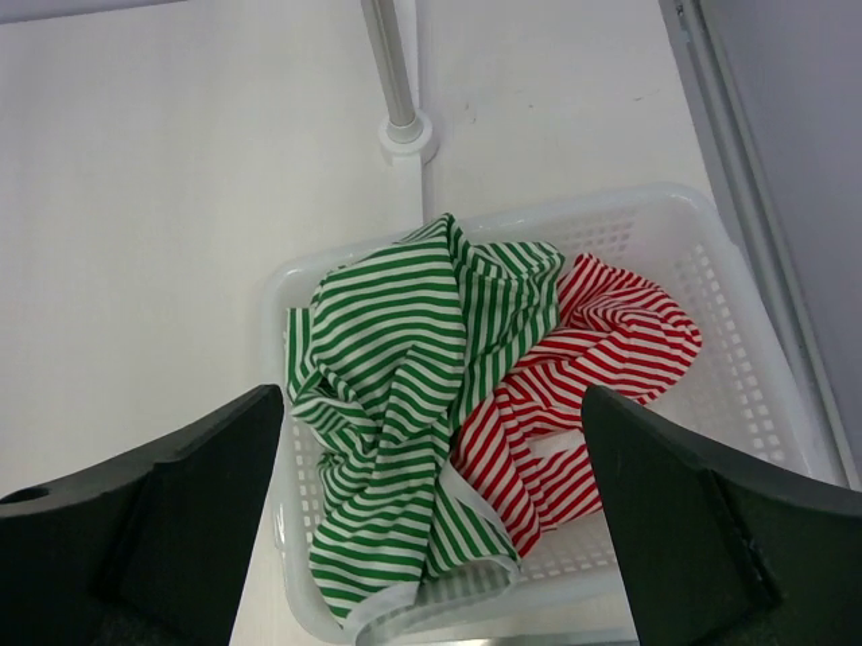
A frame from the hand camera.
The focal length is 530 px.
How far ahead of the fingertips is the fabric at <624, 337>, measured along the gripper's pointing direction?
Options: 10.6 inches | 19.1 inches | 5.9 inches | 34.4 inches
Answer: 5.9 inches
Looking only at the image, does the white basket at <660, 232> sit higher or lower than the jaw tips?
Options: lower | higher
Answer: higher
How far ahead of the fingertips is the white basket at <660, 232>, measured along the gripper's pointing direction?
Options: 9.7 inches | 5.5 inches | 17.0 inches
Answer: 9.7 inches
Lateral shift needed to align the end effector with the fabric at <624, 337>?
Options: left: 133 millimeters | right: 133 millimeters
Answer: right: 133 millimeters
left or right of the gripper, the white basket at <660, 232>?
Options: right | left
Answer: right
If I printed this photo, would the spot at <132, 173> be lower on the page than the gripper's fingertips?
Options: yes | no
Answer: no
